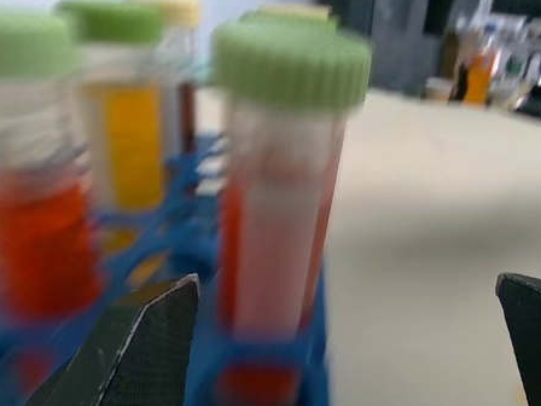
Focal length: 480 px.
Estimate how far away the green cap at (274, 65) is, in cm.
8.7
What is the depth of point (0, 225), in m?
0.118
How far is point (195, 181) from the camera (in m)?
0.226
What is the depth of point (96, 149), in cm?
17.9
